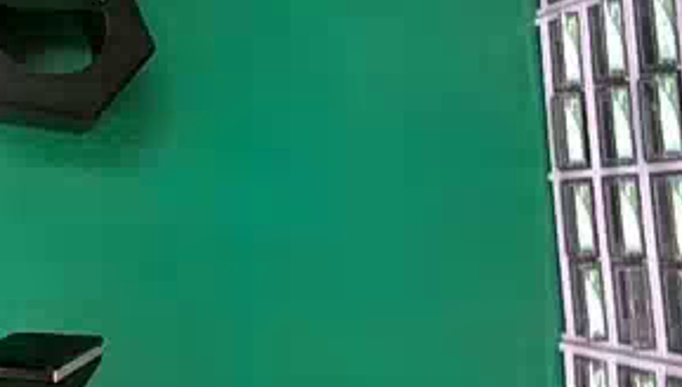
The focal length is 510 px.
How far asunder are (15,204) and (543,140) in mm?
450

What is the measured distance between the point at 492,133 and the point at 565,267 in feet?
0.502

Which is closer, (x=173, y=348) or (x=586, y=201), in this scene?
(x=173, y=348)

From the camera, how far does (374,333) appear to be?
0.395 metres

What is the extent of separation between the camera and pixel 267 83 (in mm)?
358

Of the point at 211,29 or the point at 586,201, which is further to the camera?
the point at 586,201

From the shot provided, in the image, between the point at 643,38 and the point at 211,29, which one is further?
the point at 643,38

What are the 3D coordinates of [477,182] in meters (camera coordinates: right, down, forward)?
(0.124, -0.010, 0.461)

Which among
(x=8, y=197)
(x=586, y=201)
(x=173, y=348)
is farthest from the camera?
(x=586, y=201)

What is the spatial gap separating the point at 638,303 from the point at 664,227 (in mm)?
71

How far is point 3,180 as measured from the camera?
27.5 cm

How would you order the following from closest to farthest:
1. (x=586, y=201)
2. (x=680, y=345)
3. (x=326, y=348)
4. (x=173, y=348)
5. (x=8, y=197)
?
(x=8, y=197)
(x=173, y=348)
(x=326, y=348)
(x=680, y=345)
(x=586, y=201)

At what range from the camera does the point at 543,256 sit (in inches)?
19.63

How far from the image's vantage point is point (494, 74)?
480 mm

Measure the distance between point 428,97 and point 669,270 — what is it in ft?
0.805

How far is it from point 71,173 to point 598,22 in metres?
0.452

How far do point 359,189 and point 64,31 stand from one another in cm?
22.2

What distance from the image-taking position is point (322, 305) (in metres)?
0.373

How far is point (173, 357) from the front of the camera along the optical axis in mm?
317

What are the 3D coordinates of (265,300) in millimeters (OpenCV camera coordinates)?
(-51, 73, 350)

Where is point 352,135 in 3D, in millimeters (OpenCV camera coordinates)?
(9, -45, 394)

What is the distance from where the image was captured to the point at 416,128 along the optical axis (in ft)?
1.402

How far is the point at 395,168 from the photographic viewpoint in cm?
41.3
